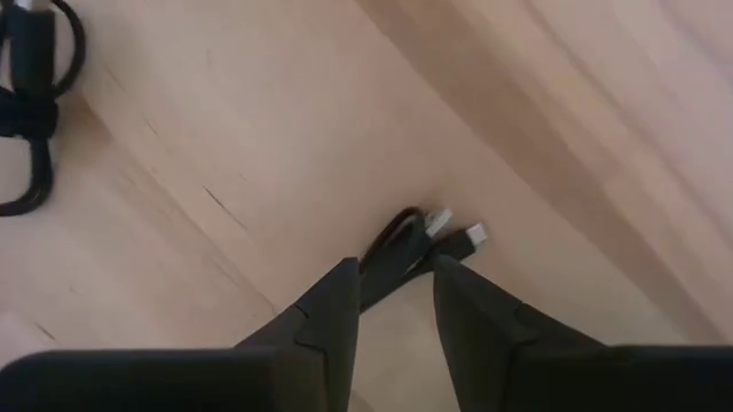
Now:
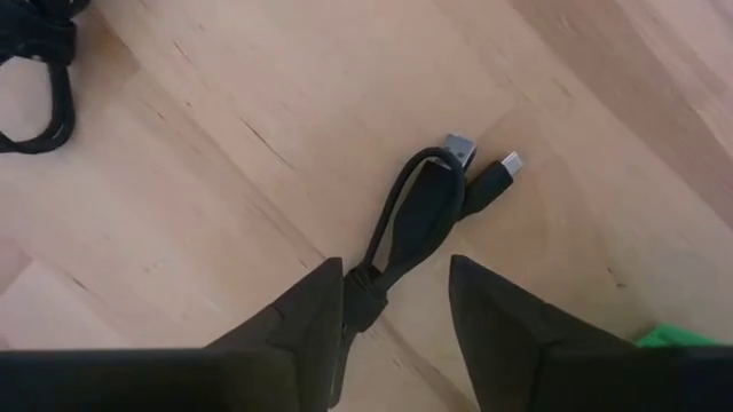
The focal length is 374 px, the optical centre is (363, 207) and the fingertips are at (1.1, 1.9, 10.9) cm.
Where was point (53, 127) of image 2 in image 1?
[31, 192]
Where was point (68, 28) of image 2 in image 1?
[50, 109]
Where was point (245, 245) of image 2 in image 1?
[206, 302]
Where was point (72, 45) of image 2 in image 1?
[54, 122]
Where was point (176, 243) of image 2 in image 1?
[140, 297]
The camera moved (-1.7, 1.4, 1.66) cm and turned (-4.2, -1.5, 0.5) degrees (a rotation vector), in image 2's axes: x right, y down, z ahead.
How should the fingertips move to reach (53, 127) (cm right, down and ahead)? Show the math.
Same point in image 1: (31, 192)
Lens distortion: small
Corrected for the turn = (31, 192) rotated by (4.2, 1.5, -0.5) degrees = (46, 168)
Parallax in y = 168 - 127 = 41 px
Pixels from centre = 168 - 207 = -39 px
Depth = (focal length * move down - pixels from centre * move ahead) / parallax = (374 * 1.4 - (-39) * 1.66) / 41 = (523.6 - (-64.74)) / 41 = 588.34 / 41 = 14.3 cm
Right of the camera ~ -12.0 cm
Down from the camera ~ -3.1 cm
From the fingertips = (right, down, depth) - fingertips = (-12.0, -3.1, 14.3) - (1.1, 1.9, 10.9) = (-13.1, -5.0, 3.4) cm
Between the fingers? no
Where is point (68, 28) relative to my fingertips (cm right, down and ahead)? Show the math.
Same point in image 1: (50, 109)
Lens distortion: small
Corrected for the turn = (50, 109) rotated by (4.2, 1.5, -0.5) degrees = (59, 84)
Parallax in y = 84 - 28 = 56 px
Pixels from centre = 84 - 207 = -123 px
Depth = (focal length * move down - pixels from centre * move ahead) / parallax = (374 * 1.4 - (-123) * 1.66) / 56 = (523.6 - (-204.18)) / 56 = 727.78 / 56 = 13.0 cm
Right of the camera ~ -10.4 cm
Down from the camera ~ -6.3 cm
From the fingertips = (right, down, depth) - fingertips = (-10.4, -6.3, 13.0) - (1.1, 1.9, 10.9) = (-11.5, -8.2, 2.1) cm
Between the fingers? no
